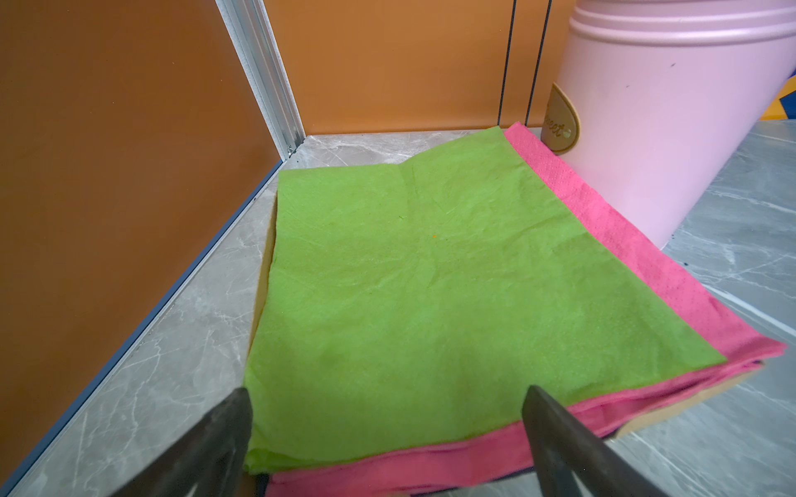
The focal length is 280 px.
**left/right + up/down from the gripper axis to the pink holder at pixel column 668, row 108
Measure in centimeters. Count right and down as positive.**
[14.5, -8.2]

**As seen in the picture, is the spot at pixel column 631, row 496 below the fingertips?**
yes

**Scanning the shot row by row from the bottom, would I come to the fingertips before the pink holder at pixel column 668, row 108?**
yes

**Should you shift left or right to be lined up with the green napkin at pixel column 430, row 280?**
right

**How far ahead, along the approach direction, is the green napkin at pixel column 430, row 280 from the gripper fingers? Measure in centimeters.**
7.8

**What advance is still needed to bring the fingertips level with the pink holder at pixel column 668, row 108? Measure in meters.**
0.093

